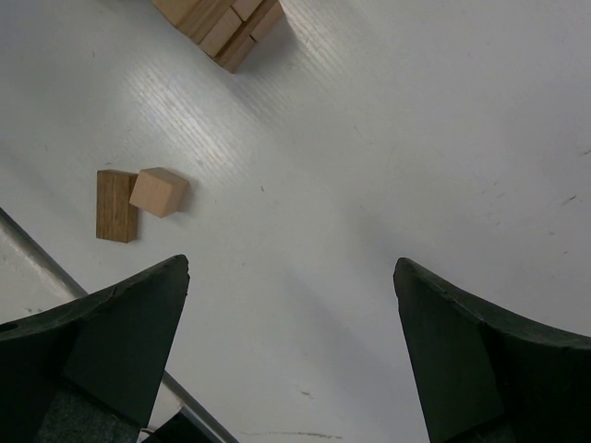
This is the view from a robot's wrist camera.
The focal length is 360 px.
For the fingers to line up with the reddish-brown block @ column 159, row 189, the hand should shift 107 millimeters left.
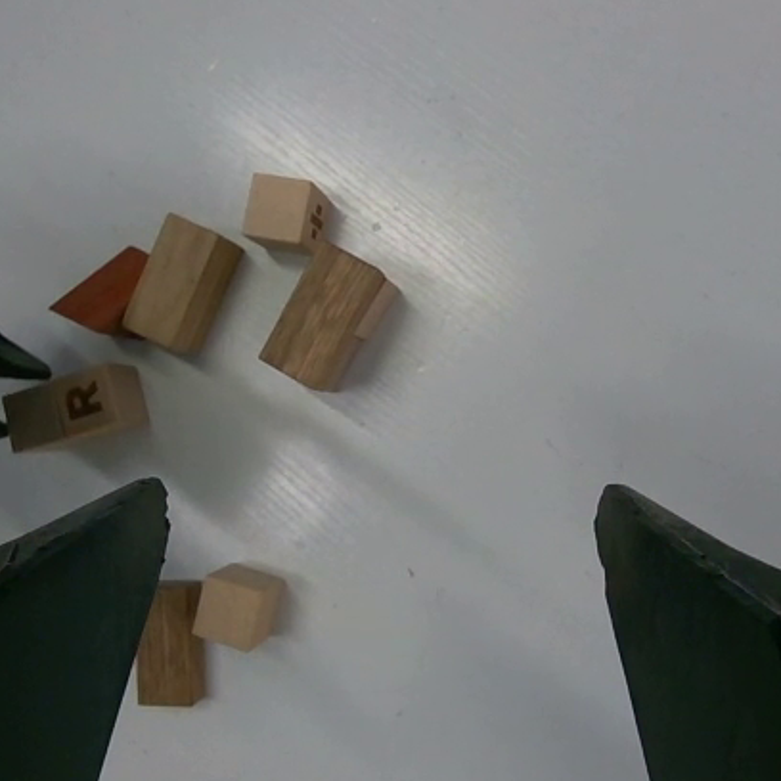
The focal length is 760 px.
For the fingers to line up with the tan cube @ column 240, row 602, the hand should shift 71 millimeters left.
